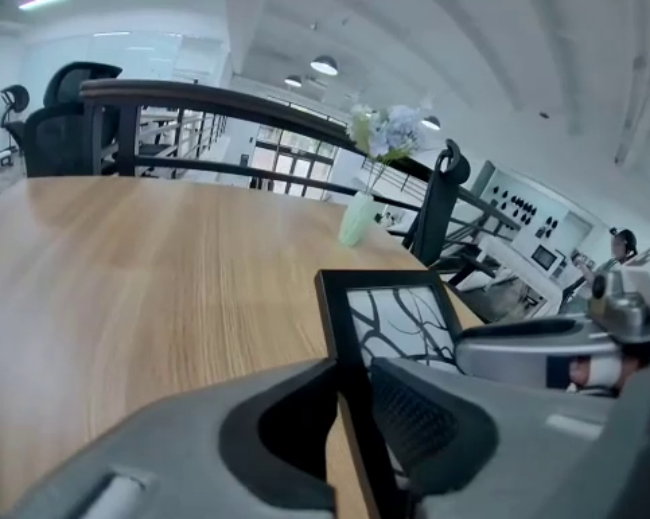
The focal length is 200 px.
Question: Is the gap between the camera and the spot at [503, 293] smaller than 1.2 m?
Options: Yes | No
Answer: No

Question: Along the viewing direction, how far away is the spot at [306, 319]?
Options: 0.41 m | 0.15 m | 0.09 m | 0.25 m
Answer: 0.25 m

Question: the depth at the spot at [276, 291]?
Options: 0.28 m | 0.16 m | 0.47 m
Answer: 0.28 m

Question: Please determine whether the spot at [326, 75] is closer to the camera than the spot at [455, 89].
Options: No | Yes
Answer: No

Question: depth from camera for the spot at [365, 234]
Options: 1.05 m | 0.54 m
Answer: 0.54 m

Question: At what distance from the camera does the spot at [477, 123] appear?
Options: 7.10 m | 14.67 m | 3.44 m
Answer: 3.44 m

